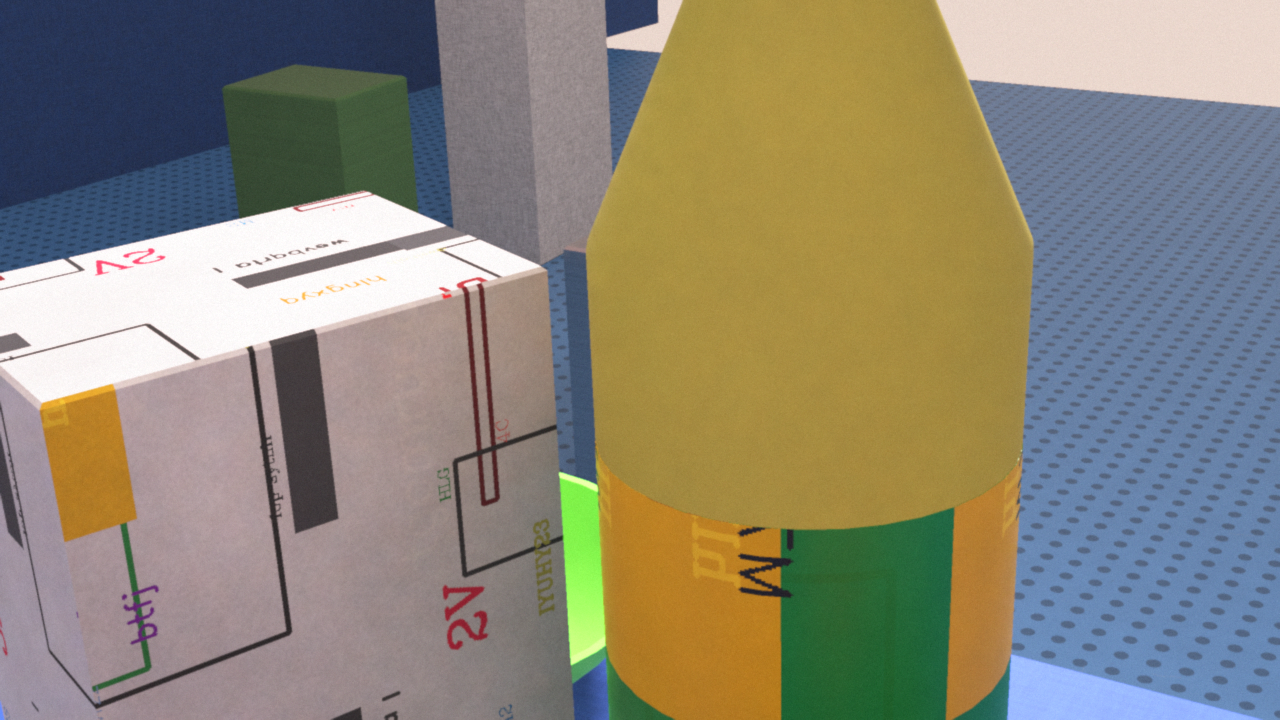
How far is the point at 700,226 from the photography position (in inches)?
10.09

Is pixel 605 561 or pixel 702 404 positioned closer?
pixel 702 404

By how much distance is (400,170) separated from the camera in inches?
105.91

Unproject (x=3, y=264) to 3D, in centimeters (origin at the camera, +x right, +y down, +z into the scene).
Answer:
(-129.3, -19.4, 337.8)

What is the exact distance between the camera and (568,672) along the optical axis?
1.064 ft

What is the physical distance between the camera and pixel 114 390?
250 mm

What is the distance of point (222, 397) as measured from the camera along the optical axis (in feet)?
0.86

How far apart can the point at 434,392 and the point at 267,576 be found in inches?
1.63

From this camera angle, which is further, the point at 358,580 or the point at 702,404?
the point at 358,580

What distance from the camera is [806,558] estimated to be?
266 mm

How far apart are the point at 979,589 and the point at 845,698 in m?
0.03

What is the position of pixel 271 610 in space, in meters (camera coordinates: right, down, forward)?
(-0.062, 0.042, 0.278)

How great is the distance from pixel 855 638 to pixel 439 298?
8.9 centimetres

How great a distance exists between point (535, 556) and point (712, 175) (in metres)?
0.09

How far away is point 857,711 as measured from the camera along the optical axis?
277 millimetres

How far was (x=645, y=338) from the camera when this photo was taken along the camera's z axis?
26.5 centimetres

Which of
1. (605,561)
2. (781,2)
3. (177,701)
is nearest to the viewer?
(781,2)

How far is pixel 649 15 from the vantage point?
17.810ft

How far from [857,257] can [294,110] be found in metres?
2.42

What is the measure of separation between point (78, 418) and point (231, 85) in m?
2.50

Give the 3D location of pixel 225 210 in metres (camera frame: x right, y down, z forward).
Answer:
(-0.916, -0.330, 3.674)

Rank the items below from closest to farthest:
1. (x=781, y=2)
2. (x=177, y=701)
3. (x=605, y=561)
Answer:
1. (x=781, y=2)
2. (x=177, y=701)
3. (x=605, y=561)
